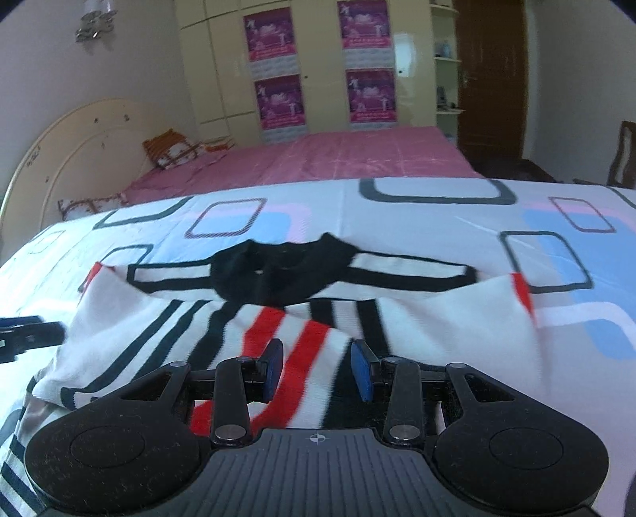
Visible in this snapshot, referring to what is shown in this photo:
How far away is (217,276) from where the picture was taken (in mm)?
304

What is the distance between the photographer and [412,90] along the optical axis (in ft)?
6.439

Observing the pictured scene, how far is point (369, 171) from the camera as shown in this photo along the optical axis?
1115 mm

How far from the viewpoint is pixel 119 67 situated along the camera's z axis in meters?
1.202

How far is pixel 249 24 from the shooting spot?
1.666 meters

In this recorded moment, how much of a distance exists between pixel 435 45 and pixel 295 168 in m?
2.015

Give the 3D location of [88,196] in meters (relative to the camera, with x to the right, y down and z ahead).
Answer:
(-1.181, -0.400, 1.145)

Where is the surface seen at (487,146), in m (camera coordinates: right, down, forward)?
(1.758, -1.330, 2.515)

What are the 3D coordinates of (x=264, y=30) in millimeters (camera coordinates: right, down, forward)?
(-423, -1905, 1706)

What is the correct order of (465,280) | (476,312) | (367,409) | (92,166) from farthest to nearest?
(92,166) → (465,280) → (476,312) → (367,409)

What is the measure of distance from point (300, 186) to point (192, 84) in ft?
7.728

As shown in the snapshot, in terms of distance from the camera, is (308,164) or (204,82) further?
(204,82)

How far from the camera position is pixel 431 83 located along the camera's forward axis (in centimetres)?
190.6

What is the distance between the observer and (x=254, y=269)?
30.4cm

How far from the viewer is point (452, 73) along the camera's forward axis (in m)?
2.081

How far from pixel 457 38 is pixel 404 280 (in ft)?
9.761

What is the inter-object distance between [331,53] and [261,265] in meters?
2.278

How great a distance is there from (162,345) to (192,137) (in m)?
2.477

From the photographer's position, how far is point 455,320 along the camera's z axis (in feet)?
0.711

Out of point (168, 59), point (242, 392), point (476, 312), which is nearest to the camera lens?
point (242, 392)

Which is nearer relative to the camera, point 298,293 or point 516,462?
point 516,462

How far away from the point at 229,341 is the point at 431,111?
99.12 inches

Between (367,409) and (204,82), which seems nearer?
(367,409)
